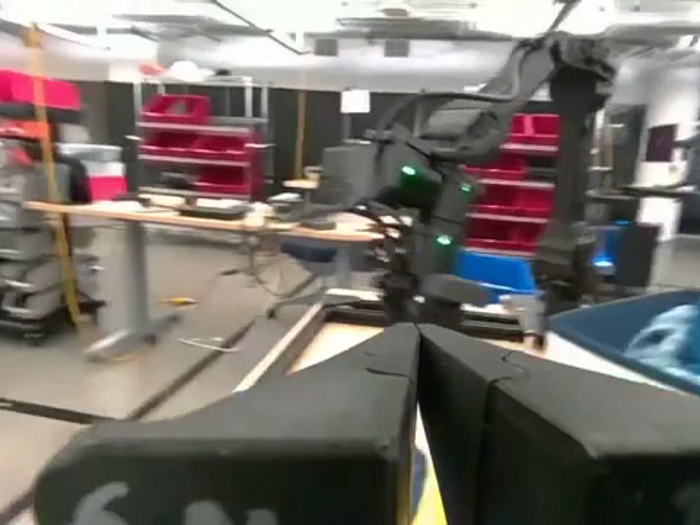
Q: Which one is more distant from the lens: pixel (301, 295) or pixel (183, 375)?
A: Pixel (301, 295).
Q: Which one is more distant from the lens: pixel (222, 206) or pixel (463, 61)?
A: Pixel (463, 61).
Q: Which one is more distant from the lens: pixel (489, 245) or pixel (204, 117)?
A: Pixel (204, 117).
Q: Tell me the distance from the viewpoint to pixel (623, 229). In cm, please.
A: Around 335 cm.
